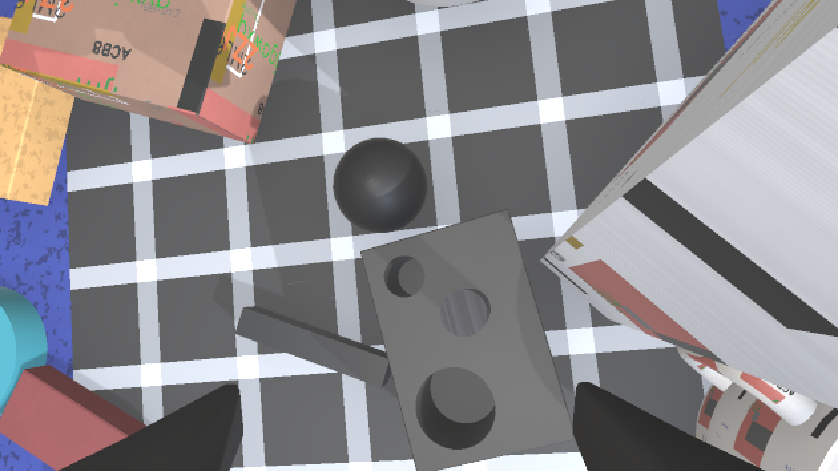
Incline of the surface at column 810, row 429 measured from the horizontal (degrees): 90
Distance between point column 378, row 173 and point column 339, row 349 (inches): 3
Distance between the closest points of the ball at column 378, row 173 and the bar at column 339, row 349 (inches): 2
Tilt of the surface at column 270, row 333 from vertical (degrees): 90
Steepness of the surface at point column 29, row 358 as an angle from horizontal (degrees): 90
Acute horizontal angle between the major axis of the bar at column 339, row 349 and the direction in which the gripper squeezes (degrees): 18
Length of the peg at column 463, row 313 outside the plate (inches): 1
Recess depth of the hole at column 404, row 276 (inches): 1
